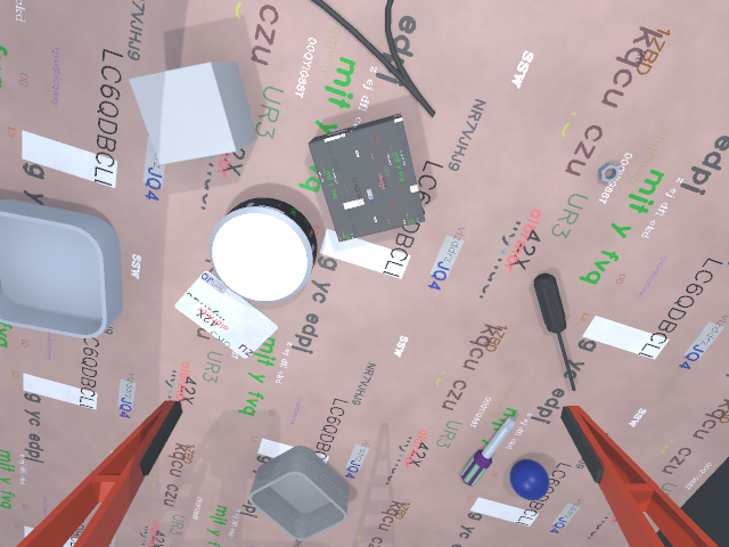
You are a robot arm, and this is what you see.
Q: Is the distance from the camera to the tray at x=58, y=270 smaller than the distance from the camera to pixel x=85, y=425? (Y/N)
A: Y
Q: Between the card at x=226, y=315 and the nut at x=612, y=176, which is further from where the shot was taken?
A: The card
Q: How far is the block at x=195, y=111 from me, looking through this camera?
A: About 30 centimetres
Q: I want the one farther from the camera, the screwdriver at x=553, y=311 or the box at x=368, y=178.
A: The screwdriver
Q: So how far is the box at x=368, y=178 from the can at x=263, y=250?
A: About 10 centimetres
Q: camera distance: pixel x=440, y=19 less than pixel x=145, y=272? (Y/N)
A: Y
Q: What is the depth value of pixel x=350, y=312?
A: About 42 centimetres
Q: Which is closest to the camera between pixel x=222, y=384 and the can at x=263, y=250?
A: The can at x=263, y=250
